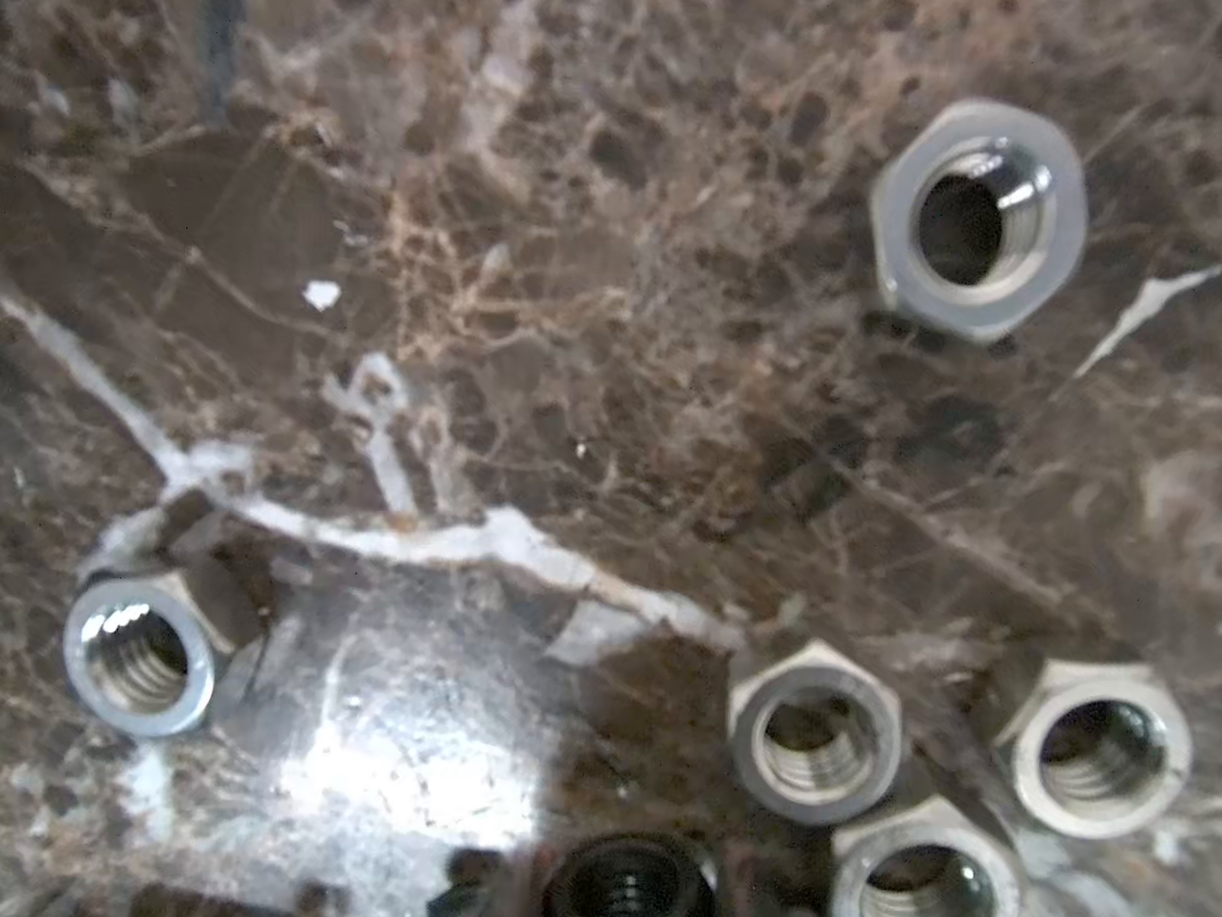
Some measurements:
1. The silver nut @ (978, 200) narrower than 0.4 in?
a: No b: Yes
a
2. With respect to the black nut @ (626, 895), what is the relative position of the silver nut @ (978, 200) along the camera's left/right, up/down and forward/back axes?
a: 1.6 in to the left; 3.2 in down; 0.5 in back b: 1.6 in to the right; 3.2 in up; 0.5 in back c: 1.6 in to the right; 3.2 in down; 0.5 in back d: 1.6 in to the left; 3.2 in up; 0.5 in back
b
